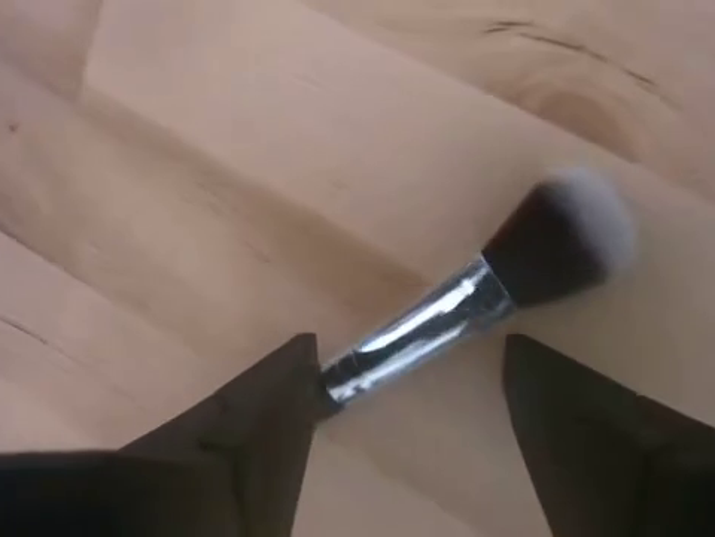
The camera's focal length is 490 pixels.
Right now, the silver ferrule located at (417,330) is 0.4 inches from the gripper tips.
